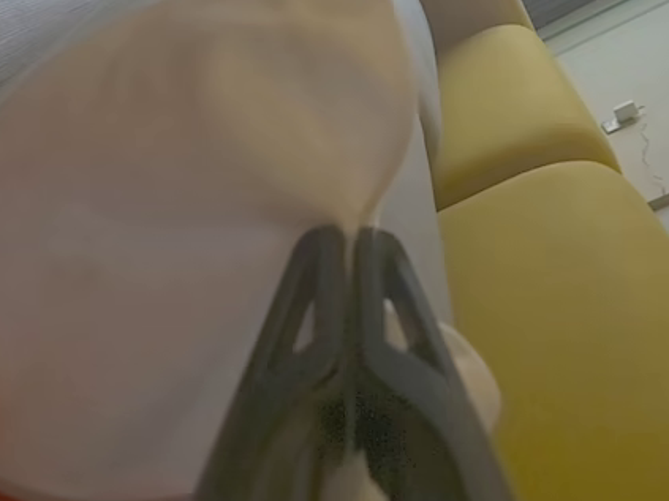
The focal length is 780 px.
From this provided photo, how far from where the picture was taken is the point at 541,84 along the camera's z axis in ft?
6.124

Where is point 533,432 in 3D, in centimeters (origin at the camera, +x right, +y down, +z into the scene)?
(23.4, 21.2, 95.9)

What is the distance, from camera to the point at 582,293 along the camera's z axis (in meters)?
1.136

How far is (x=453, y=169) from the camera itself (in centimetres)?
166.3

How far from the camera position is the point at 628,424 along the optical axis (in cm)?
90.5

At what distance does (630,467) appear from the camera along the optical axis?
2.816 feet

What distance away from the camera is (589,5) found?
3.243 metres

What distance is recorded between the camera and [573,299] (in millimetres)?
1133

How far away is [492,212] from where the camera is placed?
1.445 m

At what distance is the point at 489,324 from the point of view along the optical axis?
1.171 meters
